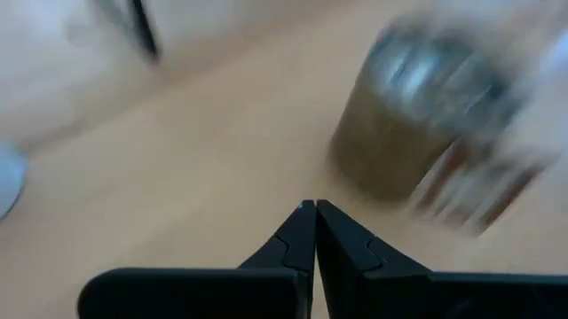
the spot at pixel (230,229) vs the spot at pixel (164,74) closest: spot at pixel (230,229)
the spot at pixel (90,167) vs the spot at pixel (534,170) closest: spot at pixel (90,167)
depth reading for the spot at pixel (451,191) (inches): 8.3
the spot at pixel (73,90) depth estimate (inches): 8.5
